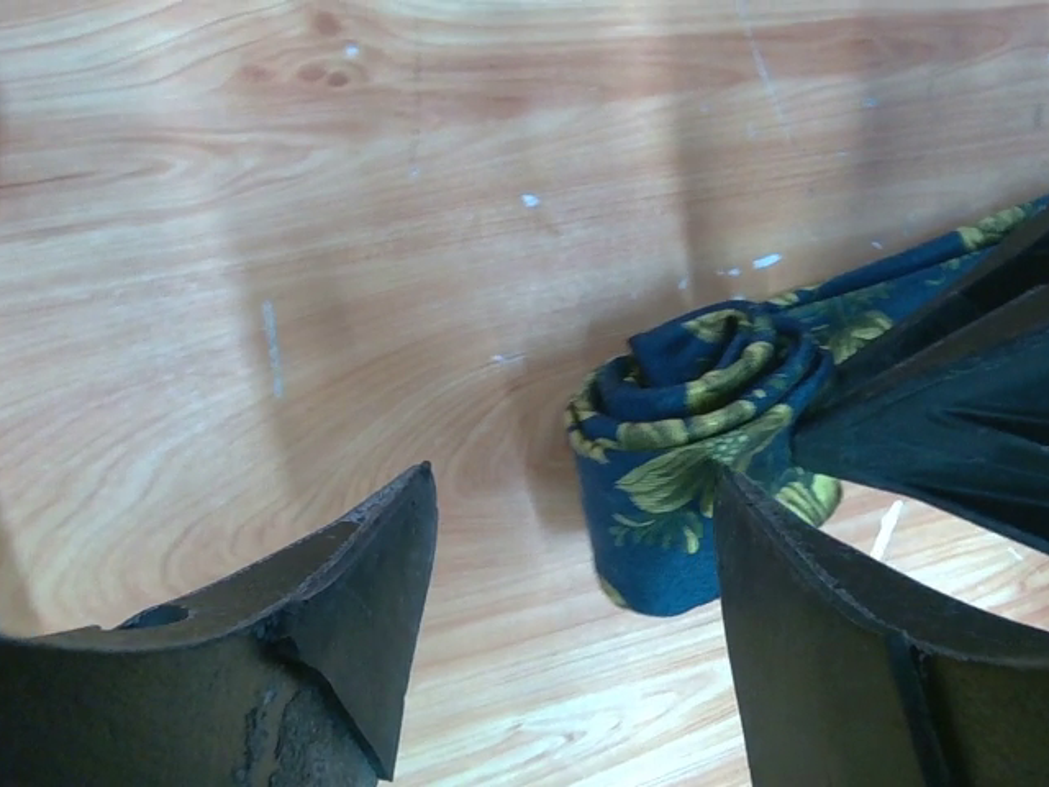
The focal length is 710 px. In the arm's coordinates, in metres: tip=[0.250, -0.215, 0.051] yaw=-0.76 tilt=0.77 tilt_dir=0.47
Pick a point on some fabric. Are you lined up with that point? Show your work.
Fabric: pixel (692, 402)
Spot straight below the gripper: (525, 438)
Gap right in the image ~ 0.029 m
Gap up in the image ~ 0.016 m
Image right, in the arm's axes = (cos(yaw), sin(yaw)) = (cos(-0.76), sin(-0.76)) = (0.725, -0.689)
Image up, in the arm's axes = (-sin(yaw), cos(yaw)) = (0.689, 0.725)
Move = gap right * image right + gap up * image up = 0.029 * (0.725, -0.689) + 0.016 * (0.689, 0.725) = (0.032, -0.008) m
Target = tip + move = (0.250, -0.215) + (0.032, -0.008) = (0.282, -0.223) m
Distance to move = sqrt(0.032**2 + (-0.008)**2) = 0.033 m
Lined up (within 0.02 m)? 0.033 >= 0.02, so no
